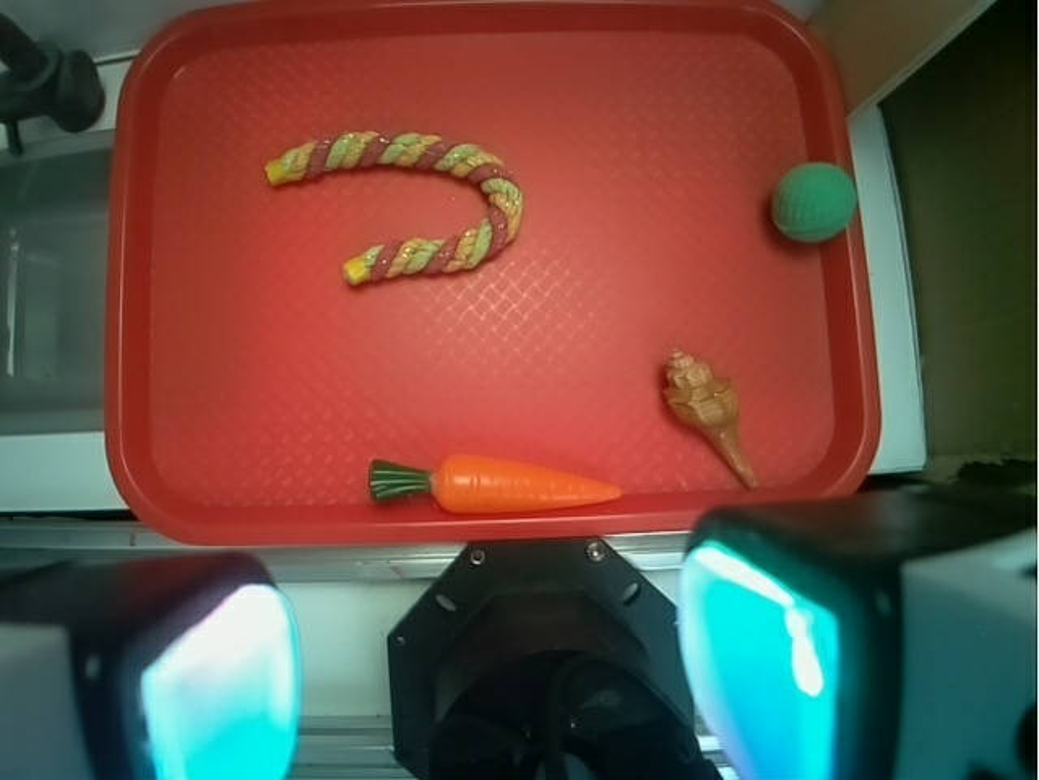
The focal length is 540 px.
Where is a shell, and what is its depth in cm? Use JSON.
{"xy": [707, 408], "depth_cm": 26.6}
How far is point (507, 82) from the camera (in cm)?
29.9
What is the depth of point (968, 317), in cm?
26.5
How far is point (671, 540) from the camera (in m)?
0.28
